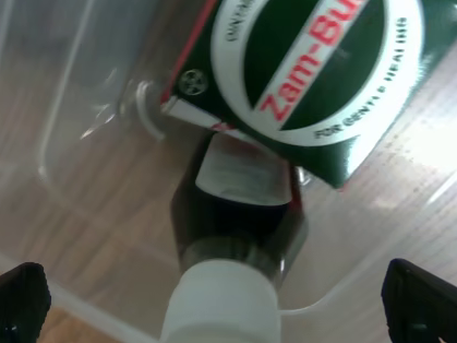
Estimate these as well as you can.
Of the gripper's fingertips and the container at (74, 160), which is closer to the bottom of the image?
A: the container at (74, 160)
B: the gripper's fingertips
B: the gripper's fingertips
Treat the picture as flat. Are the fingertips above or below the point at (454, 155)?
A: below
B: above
A: below
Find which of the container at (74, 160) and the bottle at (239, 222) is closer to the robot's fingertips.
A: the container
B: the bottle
B: the bottle
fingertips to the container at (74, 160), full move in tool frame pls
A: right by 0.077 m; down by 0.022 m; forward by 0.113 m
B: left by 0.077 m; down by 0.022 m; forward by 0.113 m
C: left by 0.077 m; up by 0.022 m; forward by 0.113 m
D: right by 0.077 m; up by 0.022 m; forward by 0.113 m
B: left by 0.077 m; down by 0.022 m; forward by 0.113 m
